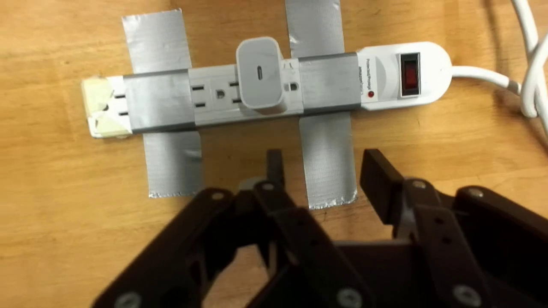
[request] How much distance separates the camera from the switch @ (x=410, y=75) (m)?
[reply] Looks like 0.254 meters.
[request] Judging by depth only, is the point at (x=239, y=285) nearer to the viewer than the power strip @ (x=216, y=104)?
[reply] no
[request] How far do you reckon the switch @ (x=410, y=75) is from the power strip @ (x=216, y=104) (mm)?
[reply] Somewhere around 157 millimeters.
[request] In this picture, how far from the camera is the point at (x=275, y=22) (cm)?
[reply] About 26.8 centimeters.
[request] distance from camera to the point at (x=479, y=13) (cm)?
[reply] 28.8 centimeters from the camera.
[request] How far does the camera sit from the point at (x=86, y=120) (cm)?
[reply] Roughly 26.1 centimeters from the viewpoint.
